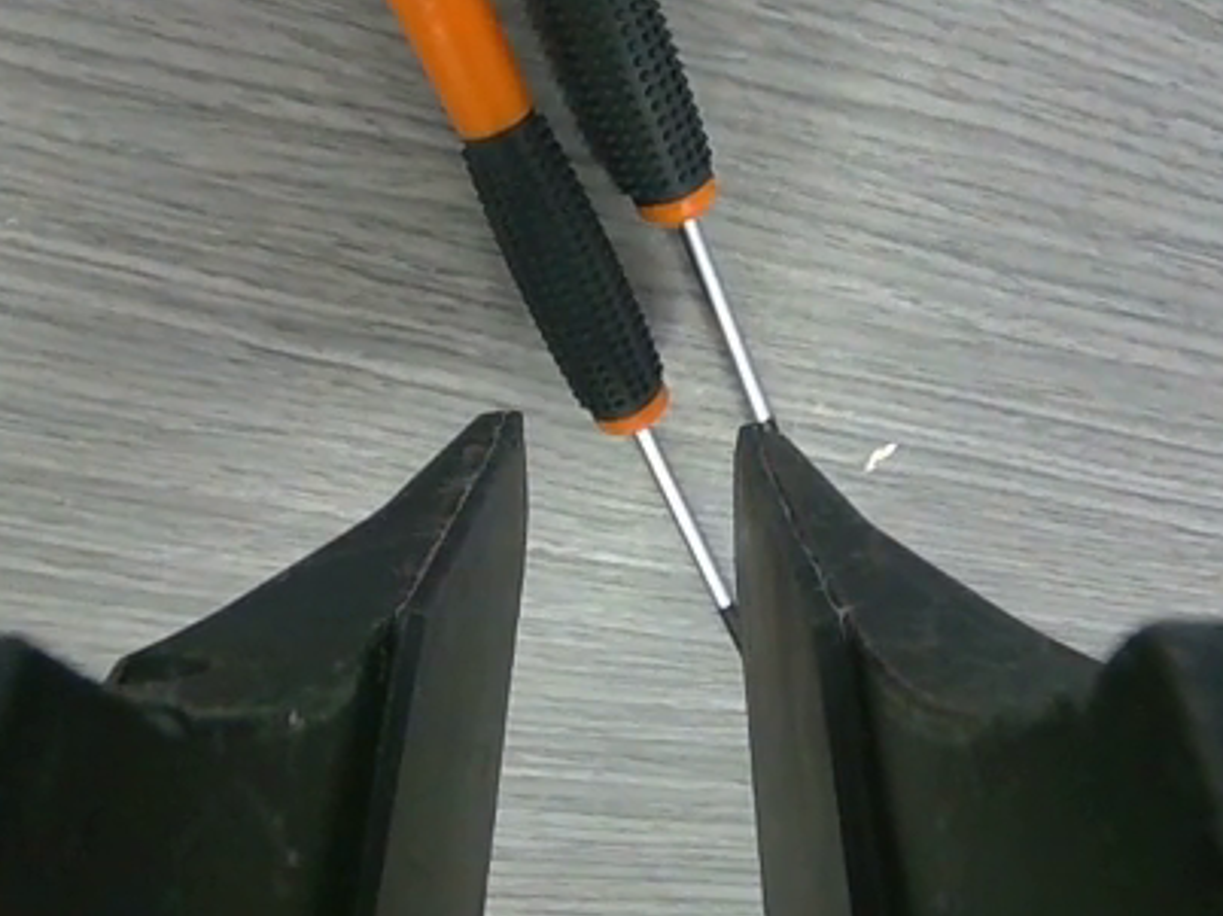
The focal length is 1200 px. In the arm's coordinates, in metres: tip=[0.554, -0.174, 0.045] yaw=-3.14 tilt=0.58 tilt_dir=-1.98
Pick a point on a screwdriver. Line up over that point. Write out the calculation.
Screwdriver: at (597, 13)
Where the gripper would land: (606, 408)
Error right in the image ≈ -0.002 m
Error up in the image ≈ 0.052 m
Image right, in the arm's axes = (cos(yaw), sin(yaw)) = (cos(-3.14), sin(-3.14)) = (-1.000, -0.002)
Image up, in the arm's axes = (-sin(yaw), cos(yaw)) = (0.002, -1.000)
Move = error right × image right + error up × image up = -0.002 × (-1.000, -0.002) + 0.052 × (0.002, -1.000) = (0.002, -0.052) m
Goal = tip + move = (0.554, -0.174) + (0.002, -0.052) = (0.556, -0.226) m
Distance to move = √(0.002² + (-0.052)²) = 0.052 m
Already lined up (within 0.02 m)? 0.052 ≥ 0.02, so no
